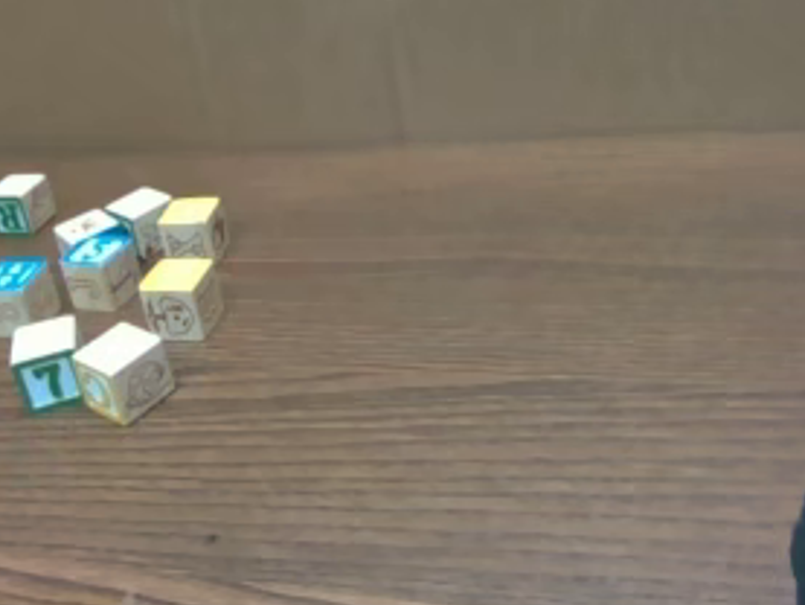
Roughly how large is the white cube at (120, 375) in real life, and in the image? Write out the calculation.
Real size ≈ 4.2 cm
Opposite edges: (84, 401), (163, 346)
Size in pixels = √((163 - 84)² + (401 - 346)²) = 96 px
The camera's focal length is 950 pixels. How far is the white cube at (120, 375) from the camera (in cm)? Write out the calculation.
Distance from the camera = focal length · real size / size in pixels = 950 · 4.2 / 96 = 41.6 cm
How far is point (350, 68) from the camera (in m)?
0.649
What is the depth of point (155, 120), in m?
0.721
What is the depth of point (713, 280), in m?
0.448
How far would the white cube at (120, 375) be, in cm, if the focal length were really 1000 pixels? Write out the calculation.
Distance from the camera = focal length · real size / size in pixels = 1000 · 4.2 / 96 = 43.8 cm
